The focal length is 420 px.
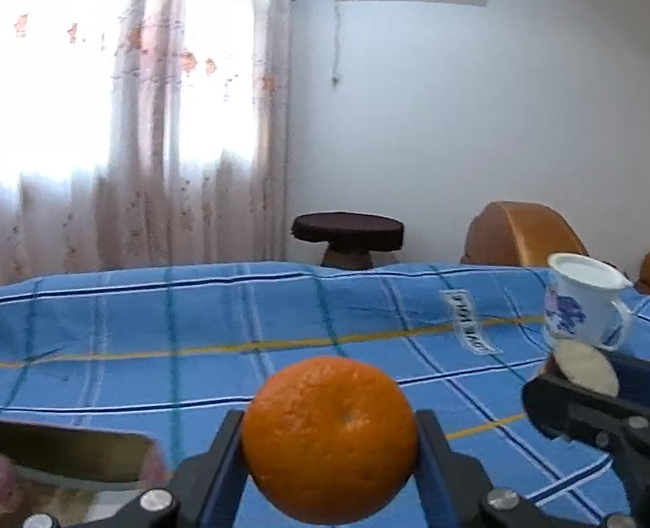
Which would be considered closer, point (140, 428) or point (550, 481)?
point (550, 481)

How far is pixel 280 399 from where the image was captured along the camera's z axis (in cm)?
9.6

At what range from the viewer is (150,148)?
1410mm

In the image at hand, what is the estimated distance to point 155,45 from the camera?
130.4 cm

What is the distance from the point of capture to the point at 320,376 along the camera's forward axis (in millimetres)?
100

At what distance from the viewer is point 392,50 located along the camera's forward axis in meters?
2.34

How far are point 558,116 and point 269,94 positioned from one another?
68.85 inches

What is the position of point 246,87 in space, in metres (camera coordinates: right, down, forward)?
(-0.418, -0.961, 2.066)

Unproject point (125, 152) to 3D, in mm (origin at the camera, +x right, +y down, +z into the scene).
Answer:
(-668, -395, 1256)

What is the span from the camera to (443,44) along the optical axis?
2.25m

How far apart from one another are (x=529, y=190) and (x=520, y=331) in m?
2.20

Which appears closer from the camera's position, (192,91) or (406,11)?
(192,91)

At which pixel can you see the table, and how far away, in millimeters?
(207,327), 389 millimeters

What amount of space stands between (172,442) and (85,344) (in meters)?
0.17

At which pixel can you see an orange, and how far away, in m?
(330, 439), 0.087 m

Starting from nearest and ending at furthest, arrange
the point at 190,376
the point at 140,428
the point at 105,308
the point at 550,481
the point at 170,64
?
the point at 550,481 → the point at 140,428 → the point at 190,376 → the point at 105,308 → the point at 170,64

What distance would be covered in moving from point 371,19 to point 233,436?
2.78 m

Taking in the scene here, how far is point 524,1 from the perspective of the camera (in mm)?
2036

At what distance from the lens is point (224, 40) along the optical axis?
1.78 meters

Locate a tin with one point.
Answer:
(3, 449)
